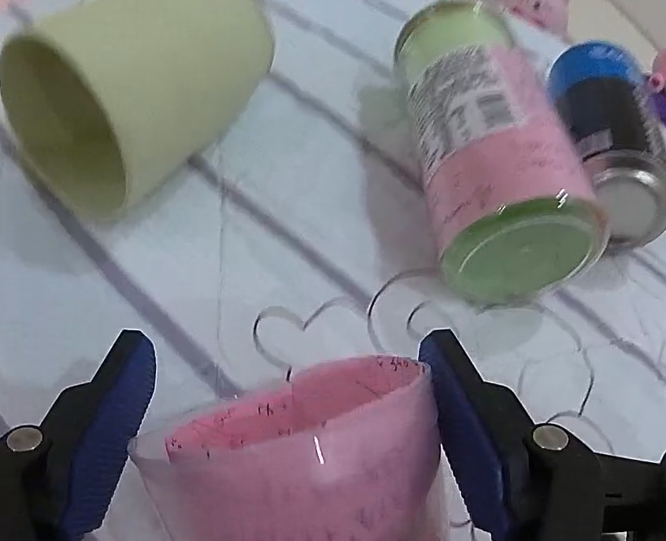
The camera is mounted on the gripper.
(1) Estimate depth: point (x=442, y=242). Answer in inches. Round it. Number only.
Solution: 7
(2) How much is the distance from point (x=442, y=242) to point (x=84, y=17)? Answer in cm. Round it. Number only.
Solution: 14
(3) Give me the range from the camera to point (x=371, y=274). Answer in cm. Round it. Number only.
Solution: 19
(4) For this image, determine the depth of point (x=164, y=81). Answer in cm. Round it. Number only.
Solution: 15
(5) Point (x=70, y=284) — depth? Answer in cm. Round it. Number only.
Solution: 16
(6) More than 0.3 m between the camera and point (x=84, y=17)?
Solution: no
